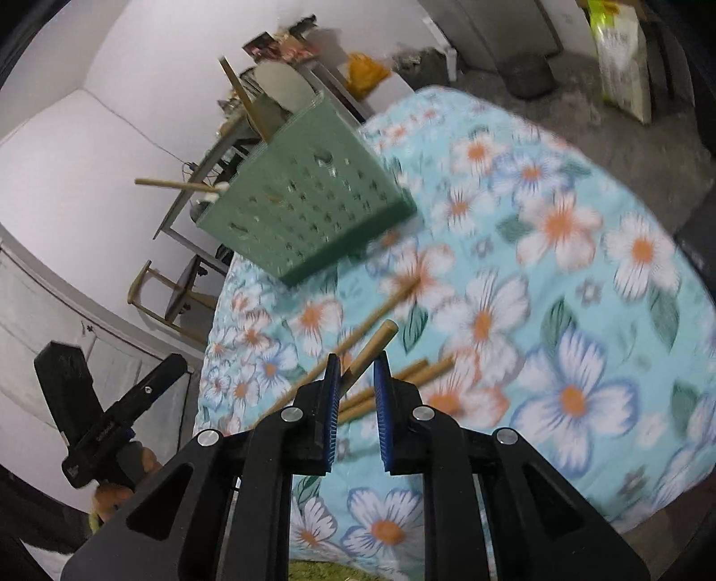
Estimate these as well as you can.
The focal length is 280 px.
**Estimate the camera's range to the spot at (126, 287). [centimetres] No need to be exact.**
approx. 137 cm

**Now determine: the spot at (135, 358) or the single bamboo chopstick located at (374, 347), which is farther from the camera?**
the spot at (135, 358)

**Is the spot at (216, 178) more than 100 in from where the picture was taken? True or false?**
false

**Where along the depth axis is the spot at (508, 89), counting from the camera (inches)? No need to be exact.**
approx. 38 in

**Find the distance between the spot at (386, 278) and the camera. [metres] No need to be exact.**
approx. 0.24 m

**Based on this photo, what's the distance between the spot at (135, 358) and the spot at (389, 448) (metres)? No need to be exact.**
approx. 2.11 m

